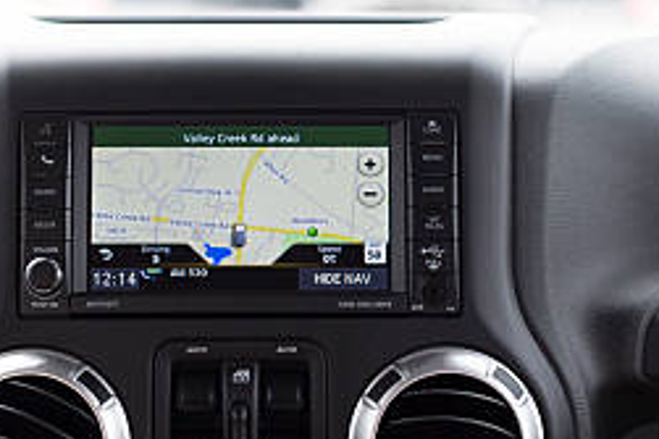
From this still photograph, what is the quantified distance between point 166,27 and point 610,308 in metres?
0.62

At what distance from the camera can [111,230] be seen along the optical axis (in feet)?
6.89

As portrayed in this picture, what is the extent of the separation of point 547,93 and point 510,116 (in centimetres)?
5

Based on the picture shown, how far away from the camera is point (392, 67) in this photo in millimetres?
2141

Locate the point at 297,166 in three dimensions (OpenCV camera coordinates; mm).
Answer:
(-36, -59, 2099)

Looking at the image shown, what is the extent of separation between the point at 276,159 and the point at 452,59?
24cm

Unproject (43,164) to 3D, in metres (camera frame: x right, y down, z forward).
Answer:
(-0.33, -0.06, 2.12)

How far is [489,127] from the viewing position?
215 cm

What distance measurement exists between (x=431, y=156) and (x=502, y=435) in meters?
0.33

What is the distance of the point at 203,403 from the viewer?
6.92 ft

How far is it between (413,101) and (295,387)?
35 centimetres

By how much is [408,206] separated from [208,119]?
25cm

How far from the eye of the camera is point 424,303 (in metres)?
2.12

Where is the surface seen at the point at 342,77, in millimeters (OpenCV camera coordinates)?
(15, -162, 2124)

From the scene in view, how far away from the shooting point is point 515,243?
2.16 m

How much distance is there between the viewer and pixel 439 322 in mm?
2119

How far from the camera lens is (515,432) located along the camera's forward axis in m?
2.12

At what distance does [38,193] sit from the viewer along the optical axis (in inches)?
83.1
